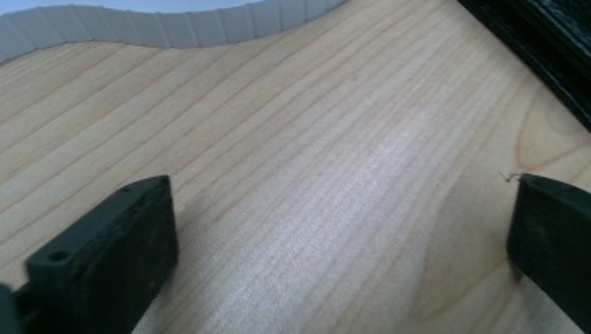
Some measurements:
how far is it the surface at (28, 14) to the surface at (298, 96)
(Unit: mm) That's roughly 97mm.
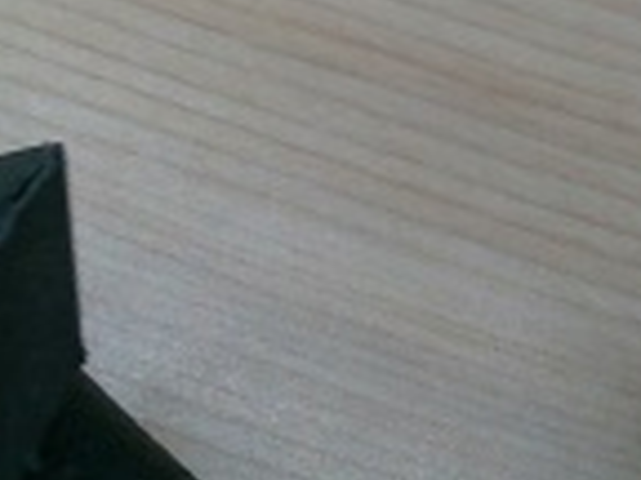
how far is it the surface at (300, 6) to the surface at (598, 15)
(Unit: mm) That's roughly 47mm.
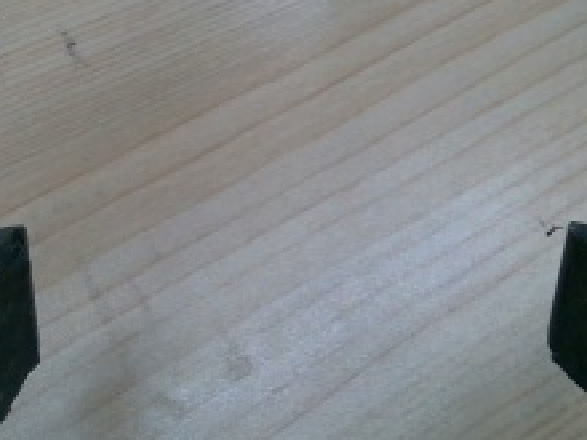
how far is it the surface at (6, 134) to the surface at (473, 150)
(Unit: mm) That's roughly 118mm.
